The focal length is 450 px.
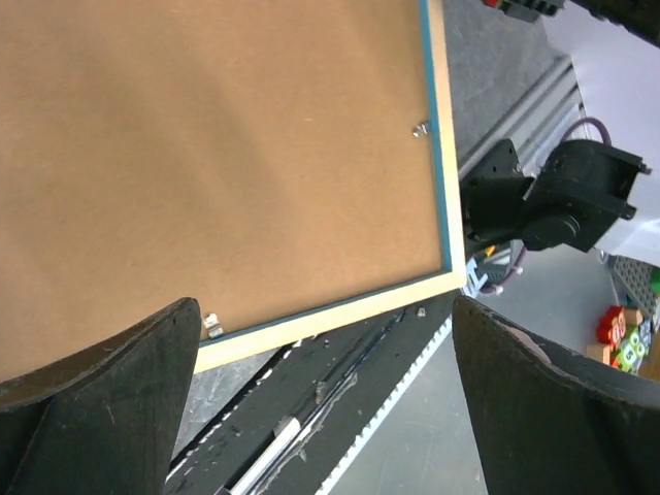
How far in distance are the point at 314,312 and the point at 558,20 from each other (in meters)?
0.540

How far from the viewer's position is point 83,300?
0.243 meters

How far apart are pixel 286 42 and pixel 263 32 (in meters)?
0.016

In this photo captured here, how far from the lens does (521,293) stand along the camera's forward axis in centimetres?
55.6

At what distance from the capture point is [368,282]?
0.334m

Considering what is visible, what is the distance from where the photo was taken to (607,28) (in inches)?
22.17

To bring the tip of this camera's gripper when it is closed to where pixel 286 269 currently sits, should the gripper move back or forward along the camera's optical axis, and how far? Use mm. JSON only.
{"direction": "forward", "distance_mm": 150}

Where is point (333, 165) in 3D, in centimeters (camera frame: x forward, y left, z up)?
(31.5, -0.2, 5.8)

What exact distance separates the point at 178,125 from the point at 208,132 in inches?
0.70

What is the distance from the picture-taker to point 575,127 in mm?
619

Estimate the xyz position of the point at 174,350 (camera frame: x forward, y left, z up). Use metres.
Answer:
(0.121, 0.042, -0.028)

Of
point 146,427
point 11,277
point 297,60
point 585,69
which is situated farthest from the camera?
point 585,69

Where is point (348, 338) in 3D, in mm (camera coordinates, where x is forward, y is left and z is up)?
(381, -15, -78)

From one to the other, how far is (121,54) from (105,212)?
90 millimetres

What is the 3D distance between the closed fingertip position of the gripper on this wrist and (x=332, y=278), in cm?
16.9

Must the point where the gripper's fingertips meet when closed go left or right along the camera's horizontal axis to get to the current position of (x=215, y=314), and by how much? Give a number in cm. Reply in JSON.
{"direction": "left", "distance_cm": 7.0}

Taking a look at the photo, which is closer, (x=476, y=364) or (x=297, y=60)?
(x=476, y=364)

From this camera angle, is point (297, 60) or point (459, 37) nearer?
point (297, 60)

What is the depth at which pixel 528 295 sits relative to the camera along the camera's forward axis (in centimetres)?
56.7

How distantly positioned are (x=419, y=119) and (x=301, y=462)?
0.942ft

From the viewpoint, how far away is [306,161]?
30.5 cm

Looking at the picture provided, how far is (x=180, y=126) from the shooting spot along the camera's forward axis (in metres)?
0.264

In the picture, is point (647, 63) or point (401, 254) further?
point (647, 63)

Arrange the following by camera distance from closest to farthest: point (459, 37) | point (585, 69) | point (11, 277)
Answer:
1. point (11, 277)
2. point (459, 37)
3. point (585, 69)

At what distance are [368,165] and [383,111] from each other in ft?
0.139

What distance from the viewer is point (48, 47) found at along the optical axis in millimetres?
234

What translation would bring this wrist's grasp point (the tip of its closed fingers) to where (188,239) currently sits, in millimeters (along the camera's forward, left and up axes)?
(118, 83, 24)
